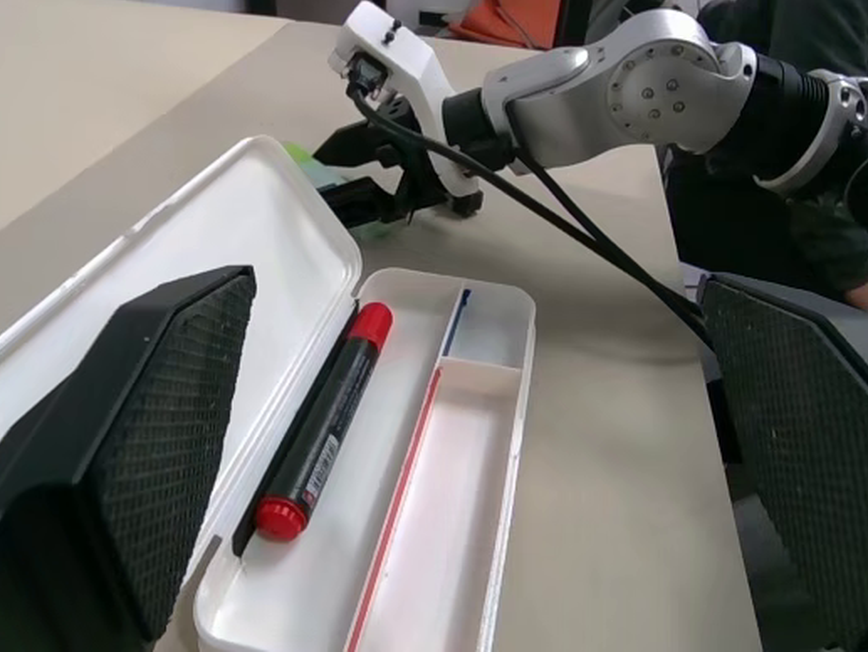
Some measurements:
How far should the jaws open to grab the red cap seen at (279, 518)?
17 millimetres
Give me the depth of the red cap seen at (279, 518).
224 millimetres
